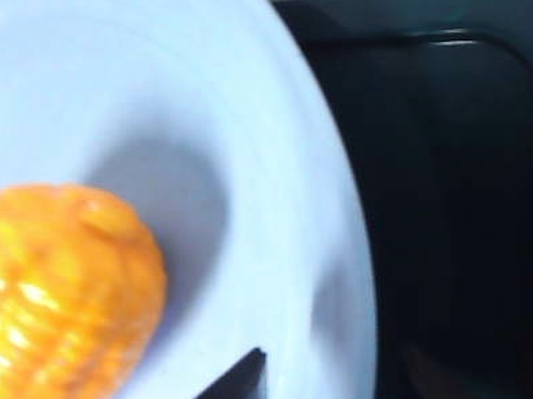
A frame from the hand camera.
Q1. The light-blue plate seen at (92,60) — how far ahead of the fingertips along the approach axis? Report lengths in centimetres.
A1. 6.7

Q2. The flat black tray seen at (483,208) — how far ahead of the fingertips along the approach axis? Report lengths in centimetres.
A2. 1.7

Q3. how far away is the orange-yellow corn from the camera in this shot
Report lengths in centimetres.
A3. 12.6

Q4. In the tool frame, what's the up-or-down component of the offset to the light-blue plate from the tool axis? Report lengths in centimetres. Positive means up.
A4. 5.2

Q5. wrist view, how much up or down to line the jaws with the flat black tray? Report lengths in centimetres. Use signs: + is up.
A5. 2.8

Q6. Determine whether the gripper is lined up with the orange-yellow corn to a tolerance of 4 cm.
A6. No.

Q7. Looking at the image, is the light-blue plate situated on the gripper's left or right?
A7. left

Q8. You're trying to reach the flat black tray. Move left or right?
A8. right

